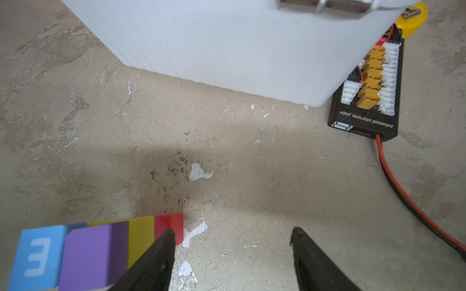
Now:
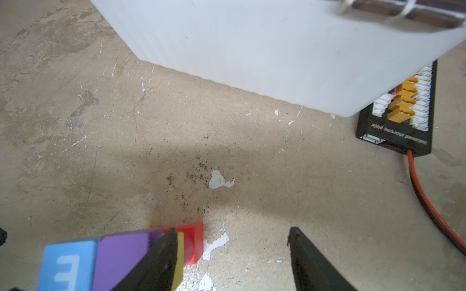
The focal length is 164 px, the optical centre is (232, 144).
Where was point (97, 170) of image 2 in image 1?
[86, 168]
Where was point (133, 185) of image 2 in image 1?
[119, 181]
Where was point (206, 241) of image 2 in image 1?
[186, 230]
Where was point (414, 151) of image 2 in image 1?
[382, 135]
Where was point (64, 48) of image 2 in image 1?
[58, 59]
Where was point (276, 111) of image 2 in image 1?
[252, 106]
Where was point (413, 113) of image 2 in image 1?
[378, 99]
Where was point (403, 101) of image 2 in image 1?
[368, 88]
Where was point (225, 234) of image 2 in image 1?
[203, 222]
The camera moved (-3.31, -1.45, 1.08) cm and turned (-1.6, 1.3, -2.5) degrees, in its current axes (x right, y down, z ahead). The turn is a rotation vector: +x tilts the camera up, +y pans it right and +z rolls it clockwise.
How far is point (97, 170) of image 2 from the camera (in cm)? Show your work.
Same point in image 1: (86, 168)
Lens distortion: small
With the camera's turn undone = (86, 168) rotated by (1.6, -1.3, 2.5) degrees = (79, 157)
Disparity in x = 79 - 97 = -18 px
Pixels from centre = 79 - 232 = -153 px
Depth = (focal length * move right - pixels from centre * move ahead) / disparity = (164 * (-3.31) - (-153) * 1.08) / (-18) = (-542.84 - (-165.24)) / (-18) = -377.6 / (-18) = 21.0 cm
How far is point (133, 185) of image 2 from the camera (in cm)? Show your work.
Same point in image 1: (119, 181)
Lens distortion: small
With the camera's turn undone = (119, 181) rotated by (1.6, -1.3, 2.5) degrees = (113, 172)
Disparity in x = 113 - 133 = -20 px
Pixels from centre = 113 - 232 = -119 px
Depth = (focal length * move right - pixels from centre * move ahead) / disparity = (164 * (-3.31) - (-119) * 1.08) / (-20) = (-542.84 - (-128.52)) / (-20) = -414.32 / (-20) = 20.7 cm
